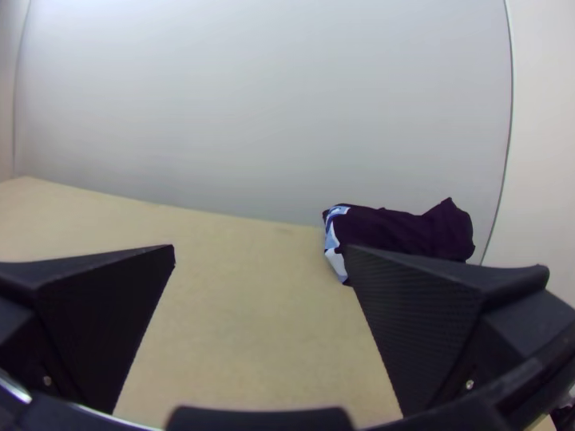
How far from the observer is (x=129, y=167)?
70.1 centimetres

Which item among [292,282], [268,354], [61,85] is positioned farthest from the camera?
[61,85]

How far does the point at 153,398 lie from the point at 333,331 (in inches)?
7.57

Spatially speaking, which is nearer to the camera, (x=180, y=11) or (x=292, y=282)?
(x=292, y=282)

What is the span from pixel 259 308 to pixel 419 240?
26.2cm

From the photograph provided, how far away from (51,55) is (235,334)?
45.05 inches

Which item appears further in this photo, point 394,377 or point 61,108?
point 61,108

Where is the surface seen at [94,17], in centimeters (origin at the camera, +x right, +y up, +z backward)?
(-63.1, 64.0, -55.6)

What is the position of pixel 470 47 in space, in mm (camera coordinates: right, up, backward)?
(509, 421, -507)

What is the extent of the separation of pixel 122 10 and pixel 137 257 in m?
0.909

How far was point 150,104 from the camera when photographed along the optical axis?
63.9 cm

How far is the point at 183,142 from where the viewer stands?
665 mm

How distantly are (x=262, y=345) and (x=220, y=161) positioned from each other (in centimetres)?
51.8

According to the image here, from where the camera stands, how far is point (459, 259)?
0.356 meters

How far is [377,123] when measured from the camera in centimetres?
60.7

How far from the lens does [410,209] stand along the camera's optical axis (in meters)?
0.666

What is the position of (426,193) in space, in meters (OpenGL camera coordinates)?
(0.362, 0.048, -0.649)

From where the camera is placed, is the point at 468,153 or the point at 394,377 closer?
the point at 394,377

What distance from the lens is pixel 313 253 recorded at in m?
0.456

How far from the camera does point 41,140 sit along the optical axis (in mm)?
713

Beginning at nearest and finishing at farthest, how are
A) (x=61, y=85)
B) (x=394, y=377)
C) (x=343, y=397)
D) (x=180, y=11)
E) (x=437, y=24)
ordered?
(x=394, y=377)
(x=343, y=397)
(x=437, y=24)
(x=180, y=11)
(x=61, y=85)

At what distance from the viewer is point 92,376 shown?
0.049 meters

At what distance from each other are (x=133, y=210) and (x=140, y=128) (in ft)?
0.931
